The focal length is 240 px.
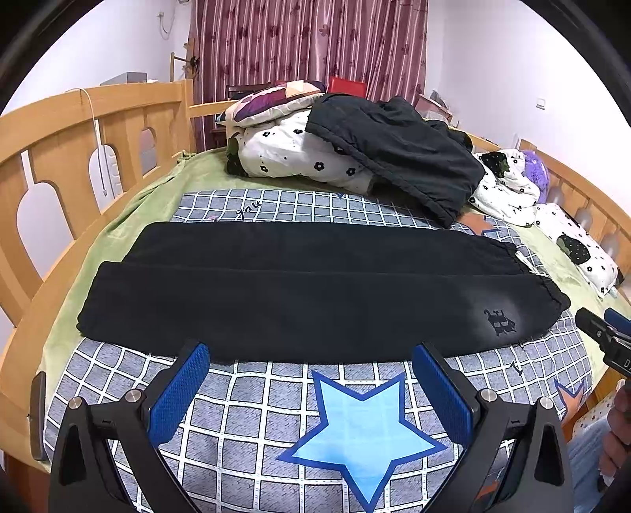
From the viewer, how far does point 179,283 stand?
1.061ft

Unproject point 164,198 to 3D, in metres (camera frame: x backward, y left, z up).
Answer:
(-0.578, 0.422, 0.216)

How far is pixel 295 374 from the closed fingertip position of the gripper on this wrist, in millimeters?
153

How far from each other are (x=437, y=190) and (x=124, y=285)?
69.8cm

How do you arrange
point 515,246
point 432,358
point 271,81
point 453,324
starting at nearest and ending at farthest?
point 432,358 → point 453,324 → point 515,246 → point 271,81

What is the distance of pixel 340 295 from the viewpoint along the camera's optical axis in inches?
13.07

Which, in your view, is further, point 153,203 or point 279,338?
point 153,203

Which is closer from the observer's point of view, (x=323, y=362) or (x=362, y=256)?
(x=323, y=362)

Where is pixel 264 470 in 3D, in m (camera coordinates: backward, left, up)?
(-0.170, 0.045, -0.184)

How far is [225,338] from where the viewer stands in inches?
10.98

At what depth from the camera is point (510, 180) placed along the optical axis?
2.679 feet

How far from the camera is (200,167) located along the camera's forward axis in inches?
31.65

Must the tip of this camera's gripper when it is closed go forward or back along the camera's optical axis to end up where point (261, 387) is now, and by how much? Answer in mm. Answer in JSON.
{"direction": "forward", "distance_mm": 111}

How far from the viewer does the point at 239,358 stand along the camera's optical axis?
26.7cm

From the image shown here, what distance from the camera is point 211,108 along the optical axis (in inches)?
31.89

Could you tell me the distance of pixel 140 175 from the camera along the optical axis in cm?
59.0

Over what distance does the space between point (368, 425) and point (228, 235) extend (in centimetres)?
38.7

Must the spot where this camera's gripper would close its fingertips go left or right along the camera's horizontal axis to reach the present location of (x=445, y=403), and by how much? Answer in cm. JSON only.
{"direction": "right", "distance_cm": 5.2}

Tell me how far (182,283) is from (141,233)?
228mm

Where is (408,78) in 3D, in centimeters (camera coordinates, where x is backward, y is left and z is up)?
(-174.7, -100.2, 202.3)

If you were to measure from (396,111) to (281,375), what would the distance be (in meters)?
0.716

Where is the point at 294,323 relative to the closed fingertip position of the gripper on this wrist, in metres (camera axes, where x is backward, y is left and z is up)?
(-0.170, 0.021, -0.027)

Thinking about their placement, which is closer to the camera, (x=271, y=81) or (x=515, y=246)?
(x=515, y=246)

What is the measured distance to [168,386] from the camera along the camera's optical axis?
2.78 inches

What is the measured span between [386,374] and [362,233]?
292 mm

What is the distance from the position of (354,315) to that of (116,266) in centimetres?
39.2

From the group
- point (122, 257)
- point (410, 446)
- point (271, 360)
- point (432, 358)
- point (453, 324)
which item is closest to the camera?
point (432, 358)
